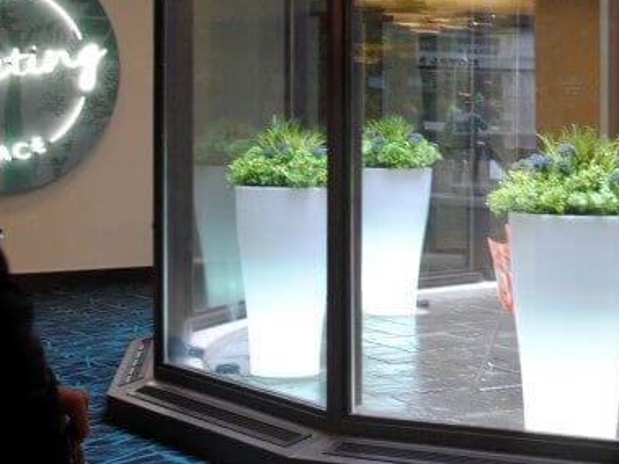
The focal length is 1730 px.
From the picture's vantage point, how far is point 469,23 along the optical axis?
6.27 meters

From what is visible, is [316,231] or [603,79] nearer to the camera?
[603,79]

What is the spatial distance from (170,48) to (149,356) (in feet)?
5.55

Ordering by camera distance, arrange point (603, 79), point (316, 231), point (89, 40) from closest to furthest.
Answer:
point (603, 79)
point (316, 231)
point (89, 40)

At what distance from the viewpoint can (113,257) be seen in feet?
44.3

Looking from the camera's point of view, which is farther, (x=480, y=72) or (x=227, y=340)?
(x=227, y=340)

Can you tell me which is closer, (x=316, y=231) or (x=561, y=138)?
(x=561, y=138)

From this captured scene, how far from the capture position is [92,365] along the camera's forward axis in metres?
9.56

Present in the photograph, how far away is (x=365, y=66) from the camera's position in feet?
21.5

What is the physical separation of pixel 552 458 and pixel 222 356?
200 centimetres

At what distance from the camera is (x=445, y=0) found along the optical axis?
20.7ft

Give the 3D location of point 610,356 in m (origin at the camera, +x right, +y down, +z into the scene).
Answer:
(1.04, 0.44, 5.96)

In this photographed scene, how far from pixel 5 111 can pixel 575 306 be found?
7595mm

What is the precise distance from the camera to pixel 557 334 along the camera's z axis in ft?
19.9

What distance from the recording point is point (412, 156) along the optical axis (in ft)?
20.9

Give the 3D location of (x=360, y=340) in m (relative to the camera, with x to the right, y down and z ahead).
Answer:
(0.19, 0.41, 6.62)

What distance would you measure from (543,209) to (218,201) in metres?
2.12

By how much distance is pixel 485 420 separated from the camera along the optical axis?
6215 millimetres

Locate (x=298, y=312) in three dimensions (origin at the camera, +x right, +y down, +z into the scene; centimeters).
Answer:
(-4, 33, 724)

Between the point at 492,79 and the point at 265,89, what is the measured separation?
142cm

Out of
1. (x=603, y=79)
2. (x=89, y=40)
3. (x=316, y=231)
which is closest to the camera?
(x=603, y=79)

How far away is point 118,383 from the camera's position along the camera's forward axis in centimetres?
818

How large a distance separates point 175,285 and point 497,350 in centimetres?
216
